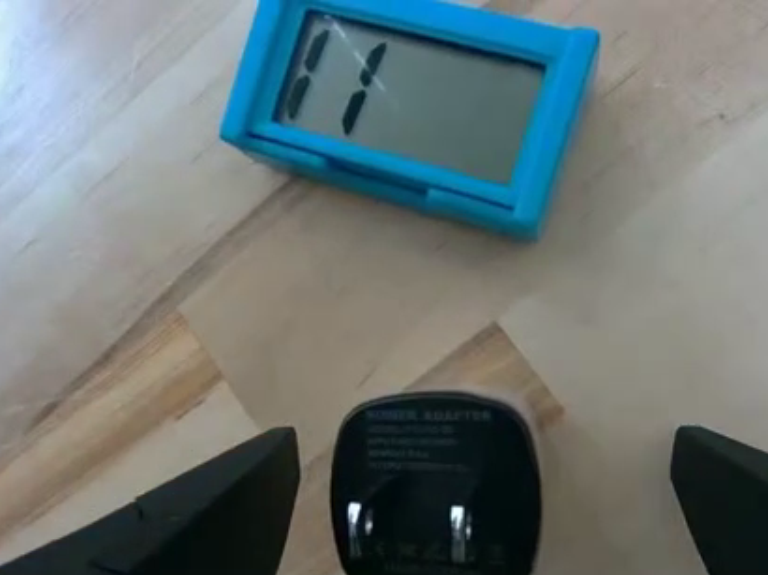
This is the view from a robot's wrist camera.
Let me know if the blue clock @ (413, 94) or the black power adapter @ (439, 495) is nearer to the fingertips. Tell me briefly. closer: the black power adapter
